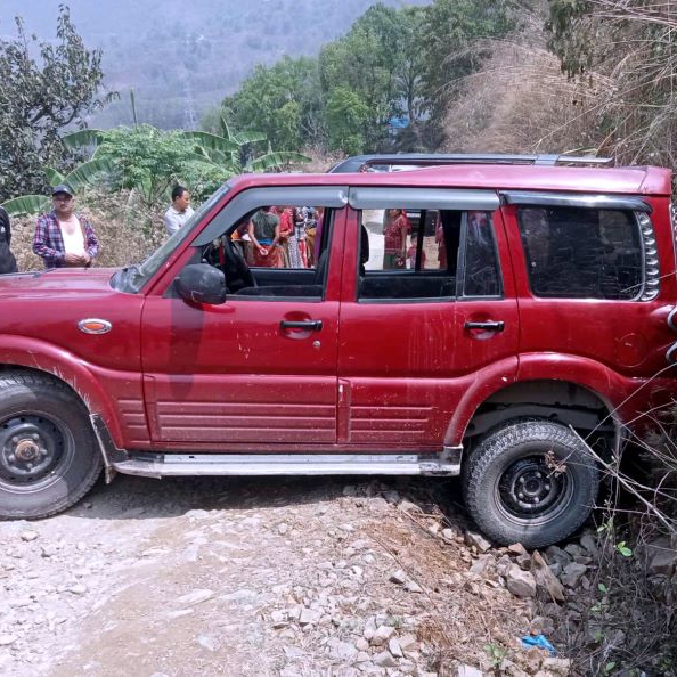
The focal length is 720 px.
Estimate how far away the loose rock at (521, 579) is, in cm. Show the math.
Edge pixels: (518, 567), (519, 597)
Actual size ≈ 16.2 cm
Apparent size = √((519 - 518)² + (597 - 567)²) = 30 px
Depth = focal length × actual size / apparent size = 720 × 16.2 / 30 = 388.8 cm
